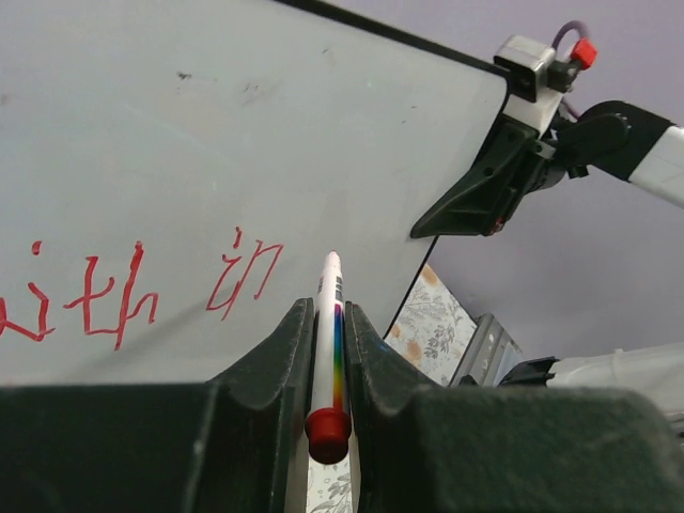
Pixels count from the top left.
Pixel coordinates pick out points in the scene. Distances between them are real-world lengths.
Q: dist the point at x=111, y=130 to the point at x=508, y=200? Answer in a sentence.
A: The distance from the point at x=111, y=130 to the point at x=508, y=200 is 0.318 m.
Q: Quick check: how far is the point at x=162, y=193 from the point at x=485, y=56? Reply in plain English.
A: Straight-line distance, the point at x=162, y=193 to the point at x=485, y=56: 0.614 m.
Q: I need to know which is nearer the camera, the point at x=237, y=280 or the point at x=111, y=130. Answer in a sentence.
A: Comparing the point at x=237, y=280 with the point at x=111, y=130, the nearer to the camera is the point at x=111, y=130.
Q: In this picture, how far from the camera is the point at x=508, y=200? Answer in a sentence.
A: The estimated depth of the point at x=508, y=200 from the camera is 0.368 m.
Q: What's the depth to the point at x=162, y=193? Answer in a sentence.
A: The range from the camera to the point at x=162, y=193 is 0.183 m.
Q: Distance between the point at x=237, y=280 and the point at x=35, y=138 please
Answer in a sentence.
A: The distance of the point at x=237, y=280 from the point at x=35, y=138 is about 0.127 m.
